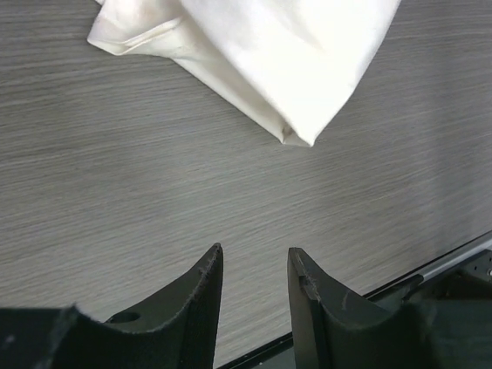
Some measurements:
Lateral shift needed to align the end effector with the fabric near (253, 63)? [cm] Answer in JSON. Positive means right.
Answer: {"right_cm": -0.4}
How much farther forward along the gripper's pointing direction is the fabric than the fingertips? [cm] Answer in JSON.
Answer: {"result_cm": 16.0}
